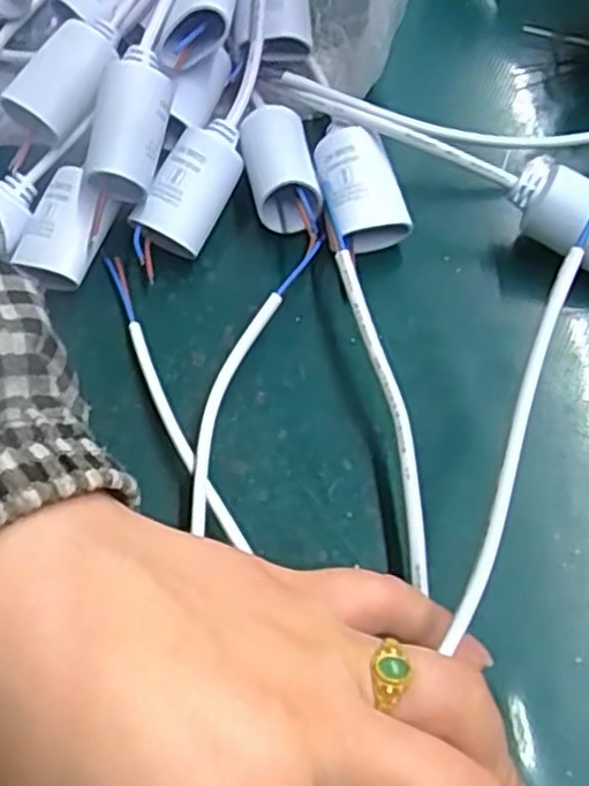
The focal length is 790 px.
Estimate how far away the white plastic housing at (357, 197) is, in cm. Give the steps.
Edge pixels: (336, 124), (381, 250)
True size ≈ 5.1 cm
Size in pixels = √((381 − 336)² + (250 − 124)²) = 134 px
Distance = focal length × true size / size in pixels = 790 × 5.1 / 134 = 30.1 cm
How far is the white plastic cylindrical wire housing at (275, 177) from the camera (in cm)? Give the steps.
Edge pixels: (263, 104), (297, 234)
True size ≈ 5.1 cm
Size in pixels = √((297 − 263)² + (234 − 104)²) = 134 px
Distance = focal length × true size / size in pixels = 790 × 5.1 / 134 = 30.1 cm
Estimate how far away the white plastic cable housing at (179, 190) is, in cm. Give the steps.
Edge pixels: (234, 129), (159, 247)
True size ≈ 5.3 cm
Size in pixels = √((234 − 159)² + (247 − 129)²) = 140 px
Distance = focal length × true size / size in pixels = 790 × 5.3 / 140 = 29.9 cm
